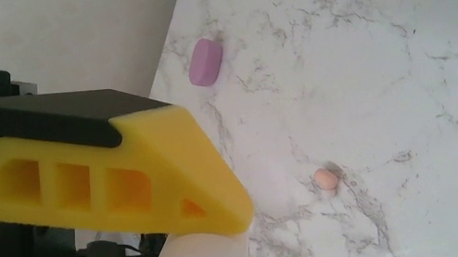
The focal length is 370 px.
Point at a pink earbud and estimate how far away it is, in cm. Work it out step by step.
Location: (325, 178)
Opposite edges: (315, 173), (337, 187)
Span in the image = √((337 - 315)² + (187 - 173)²) = 26 px
True span ≈ 2.2 cm
Distance from the camera = focal length · true span / span in the image = 370 · 2.2 / 26 = 31.3 cm
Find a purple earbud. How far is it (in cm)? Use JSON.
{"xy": [205, 62], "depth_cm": 46.1}
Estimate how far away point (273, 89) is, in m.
0.387
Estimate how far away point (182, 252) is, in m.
0.076
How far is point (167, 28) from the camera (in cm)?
67.3
